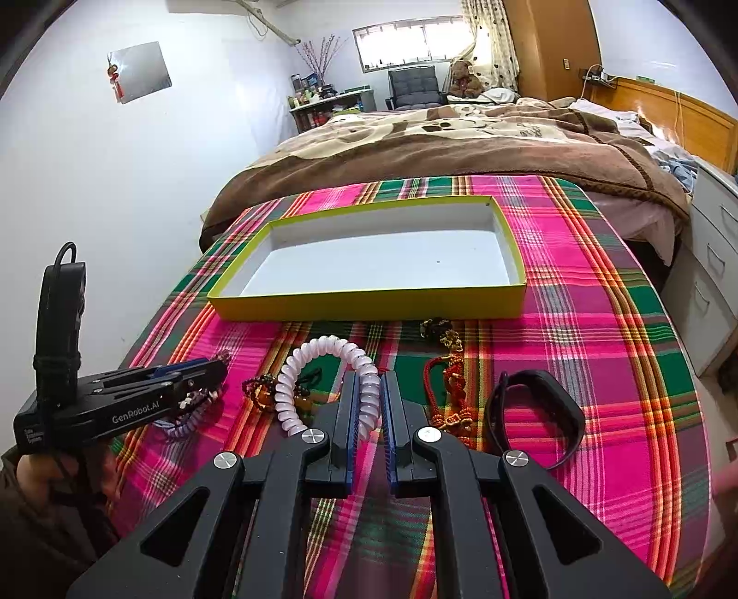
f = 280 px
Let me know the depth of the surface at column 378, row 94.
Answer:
Depth: 2.259 m.
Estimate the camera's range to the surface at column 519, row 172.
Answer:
That's 0.587 m.
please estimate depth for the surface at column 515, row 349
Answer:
Its depth is about 0.175 m.
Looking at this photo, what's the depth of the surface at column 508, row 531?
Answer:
Roughly 0.044 m from the viewpoint.
